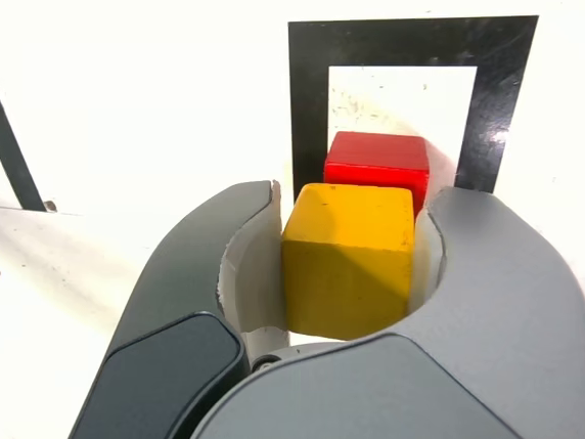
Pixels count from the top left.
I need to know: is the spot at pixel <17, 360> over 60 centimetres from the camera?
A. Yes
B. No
B
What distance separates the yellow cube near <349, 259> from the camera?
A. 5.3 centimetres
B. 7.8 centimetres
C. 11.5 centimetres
C
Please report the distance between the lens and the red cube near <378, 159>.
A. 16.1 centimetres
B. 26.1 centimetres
A
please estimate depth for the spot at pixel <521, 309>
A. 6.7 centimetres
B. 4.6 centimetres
A
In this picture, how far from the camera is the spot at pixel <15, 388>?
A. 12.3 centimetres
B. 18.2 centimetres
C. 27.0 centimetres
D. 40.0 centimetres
D
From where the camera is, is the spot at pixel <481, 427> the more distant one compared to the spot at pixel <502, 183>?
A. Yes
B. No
B
